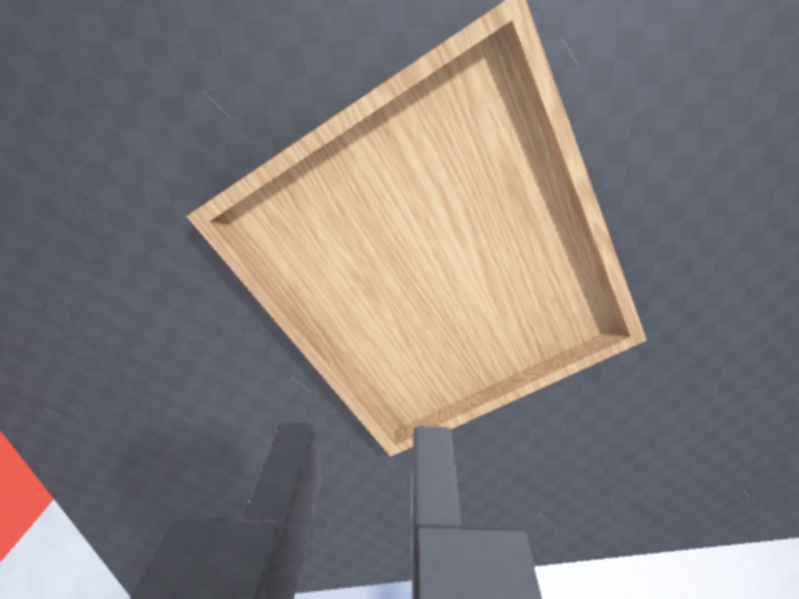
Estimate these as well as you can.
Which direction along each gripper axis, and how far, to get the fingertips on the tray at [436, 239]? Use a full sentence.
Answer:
Move 2.5 centimetres to the right, 1.4 centimetres up and 12.9 centimetres forward.
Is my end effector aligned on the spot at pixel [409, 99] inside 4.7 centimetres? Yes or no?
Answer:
No.
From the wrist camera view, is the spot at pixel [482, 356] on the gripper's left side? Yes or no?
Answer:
No.
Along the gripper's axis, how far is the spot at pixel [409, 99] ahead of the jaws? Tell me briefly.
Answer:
13.0 centimetres ahead.
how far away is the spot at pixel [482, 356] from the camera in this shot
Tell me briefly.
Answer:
It's roughly 24.5 centimetres from the lens.
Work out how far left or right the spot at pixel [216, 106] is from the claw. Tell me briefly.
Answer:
From here, 8.1 centimetres to the left.
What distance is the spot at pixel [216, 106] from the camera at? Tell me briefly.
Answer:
Maybe 18.2 centimetres.
